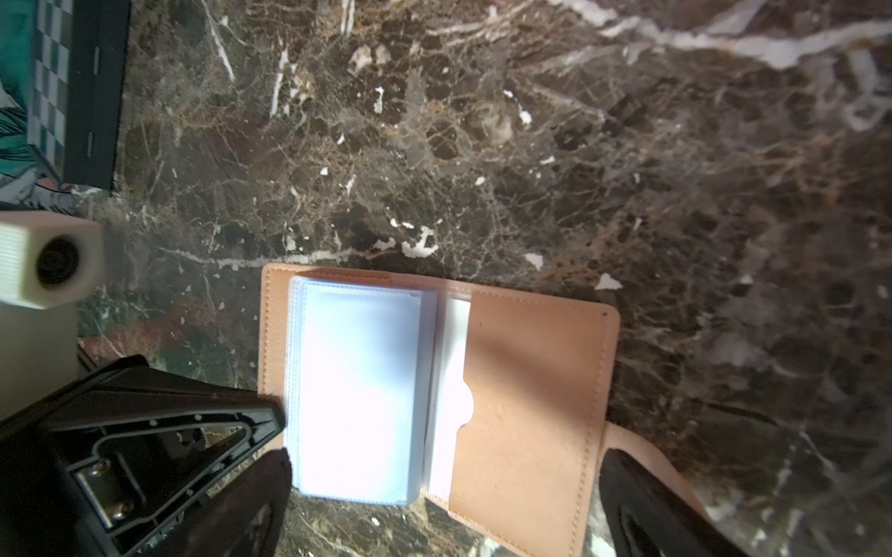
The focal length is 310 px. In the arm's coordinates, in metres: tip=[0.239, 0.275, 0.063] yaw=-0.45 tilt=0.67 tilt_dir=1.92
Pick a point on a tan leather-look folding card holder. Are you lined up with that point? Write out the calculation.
Tan leather-look folding card holder: pixel (537, 436)
Going straight down, the gripper lands at: (495, 413)
Gap right in the picture ≈ 0.017 m
Gap up in the picture ≈ -0.006 m
Picture right, in the arm's axes = (cos(yaw), sin(yaw)) = (cos(-0.45), sin(-0.45)) = (0.900, -0.435)
Picture up, in the arm's axes = (-sin(yaw), cos(yaw)) = (0.435, 0.900)
Move = gap right × picture right + gap up × picture up = 0.017 × (0.900, -0.435) + (-0.006) × (0.435, 0.900) = (0.013, -0.013) m
Target = tip + move = (0.239, 0.275) + (0.013, -0.013) = (0.252, 0.262) m
Distance to move = √(0.013² + (-0.013)²) = 0.018 m
Lined up (within 0.02 m)? 0.018 < 0.02, so yes
